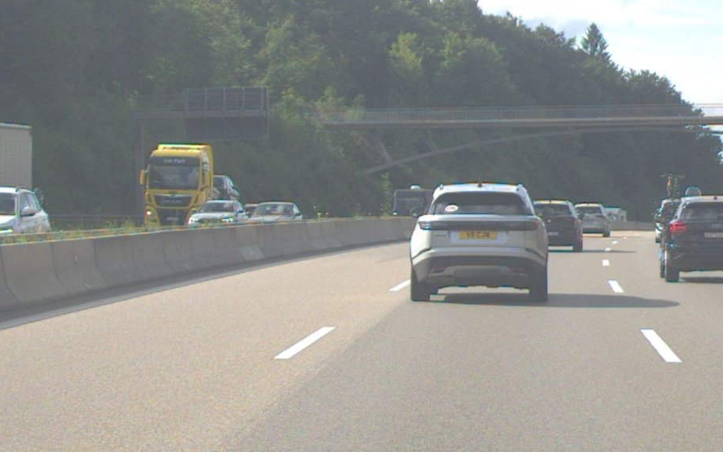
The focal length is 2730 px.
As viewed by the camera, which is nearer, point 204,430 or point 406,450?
point 406,450

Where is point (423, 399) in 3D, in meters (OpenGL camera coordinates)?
(0.45, -1.25, -19.77)

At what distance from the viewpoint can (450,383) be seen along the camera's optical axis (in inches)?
844

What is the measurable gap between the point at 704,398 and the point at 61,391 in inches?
186

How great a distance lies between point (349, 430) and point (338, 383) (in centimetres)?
401

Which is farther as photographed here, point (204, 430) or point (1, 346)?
point (1, 346)

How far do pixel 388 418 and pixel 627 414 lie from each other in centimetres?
172

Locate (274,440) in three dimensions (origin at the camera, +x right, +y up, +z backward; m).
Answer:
(-0.53, -1.29, -16.60)

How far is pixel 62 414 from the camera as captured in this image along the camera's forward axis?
1848 centimetres

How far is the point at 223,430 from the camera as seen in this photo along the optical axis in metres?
17.3

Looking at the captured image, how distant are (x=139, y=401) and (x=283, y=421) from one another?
6.42 feet

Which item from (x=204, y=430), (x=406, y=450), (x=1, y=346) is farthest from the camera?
(x=1, y=346)

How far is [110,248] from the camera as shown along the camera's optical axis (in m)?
41.2

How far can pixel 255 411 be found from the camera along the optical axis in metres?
18.7

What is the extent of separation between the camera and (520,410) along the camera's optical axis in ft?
62.1

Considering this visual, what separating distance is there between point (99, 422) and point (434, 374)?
5.20m

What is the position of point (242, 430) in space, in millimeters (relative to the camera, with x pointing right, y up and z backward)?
(-743, -1279, -17203)

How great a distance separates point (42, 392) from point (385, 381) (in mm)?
2930

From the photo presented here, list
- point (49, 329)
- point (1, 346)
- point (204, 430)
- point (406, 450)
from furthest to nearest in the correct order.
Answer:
point (49, 329)
point (1, 346)
point (204, 430)
point (406, 450)

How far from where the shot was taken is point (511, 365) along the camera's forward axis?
23715 mm

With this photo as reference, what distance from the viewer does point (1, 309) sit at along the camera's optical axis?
106 feet

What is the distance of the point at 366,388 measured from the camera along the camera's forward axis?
812 inches
